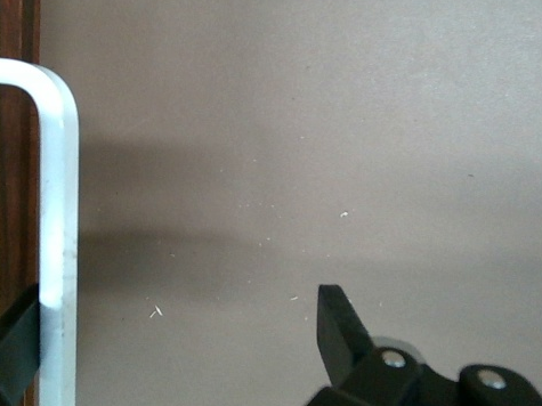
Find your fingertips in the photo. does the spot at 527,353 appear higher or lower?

lower

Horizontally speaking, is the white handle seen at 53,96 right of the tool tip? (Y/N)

N

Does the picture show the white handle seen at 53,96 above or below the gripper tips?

above

